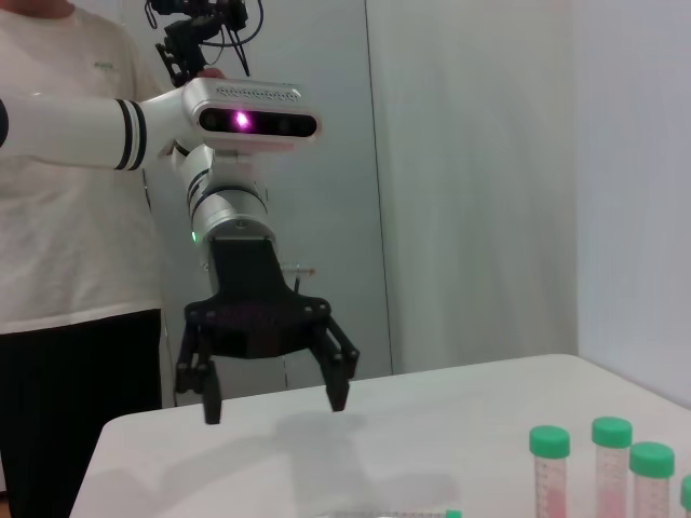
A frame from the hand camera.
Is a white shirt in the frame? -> Yes.
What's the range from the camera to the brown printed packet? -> Can't see any brown printed packet.
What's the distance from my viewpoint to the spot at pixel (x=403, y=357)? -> 2.13 m.
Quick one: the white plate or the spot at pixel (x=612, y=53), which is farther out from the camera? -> Not in view.
